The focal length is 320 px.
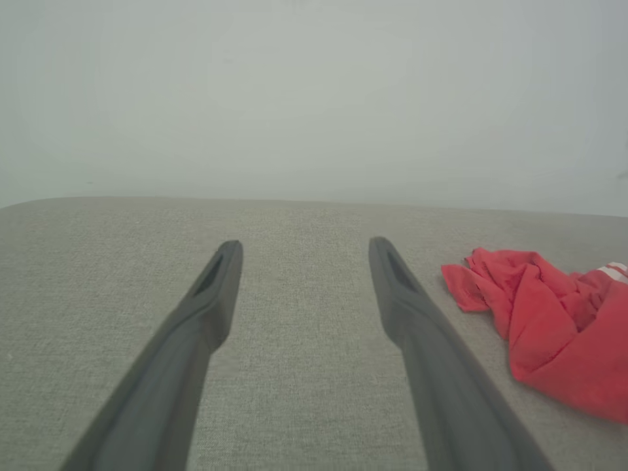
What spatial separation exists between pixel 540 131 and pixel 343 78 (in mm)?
407

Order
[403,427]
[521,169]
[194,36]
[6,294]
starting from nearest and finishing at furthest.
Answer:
[403,427]
[6,294]
[194,36]
[521,169]

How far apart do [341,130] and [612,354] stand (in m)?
0.487

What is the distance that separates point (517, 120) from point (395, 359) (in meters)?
0.567

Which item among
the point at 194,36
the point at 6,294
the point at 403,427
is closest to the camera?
the point at 403,427

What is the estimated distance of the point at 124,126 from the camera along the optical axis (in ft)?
1.802

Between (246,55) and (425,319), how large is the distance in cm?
54.5

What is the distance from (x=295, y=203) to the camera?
1.491ft

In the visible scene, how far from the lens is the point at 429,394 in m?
0.062

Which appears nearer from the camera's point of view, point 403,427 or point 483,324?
point 403,427

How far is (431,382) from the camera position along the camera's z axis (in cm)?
6.2

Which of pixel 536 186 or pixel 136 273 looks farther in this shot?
pixel 536 186

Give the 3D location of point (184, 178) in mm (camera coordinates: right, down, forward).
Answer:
(-247, -109, 609)

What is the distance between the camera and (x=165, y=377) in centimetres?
6.5

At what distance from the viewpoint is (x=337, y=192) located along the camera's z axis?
2.111 ft

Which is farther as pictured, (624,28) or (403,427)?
(624,28)

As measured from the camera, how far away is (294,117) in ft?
1.832

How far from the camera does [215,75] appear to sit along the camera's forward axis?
0.514m

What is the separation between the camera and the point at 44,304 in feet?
0.867

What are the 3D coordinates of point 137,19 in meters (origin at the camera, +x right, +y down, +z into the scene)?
(-0.266, -0.327, 0.464)

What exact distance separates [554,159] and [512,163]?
0.092 m

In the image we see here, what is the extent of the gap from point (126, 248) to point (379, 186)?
1.523 ft

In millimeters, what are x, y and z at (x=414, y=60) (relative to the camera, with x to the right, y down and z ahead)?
(168, -294, 519)
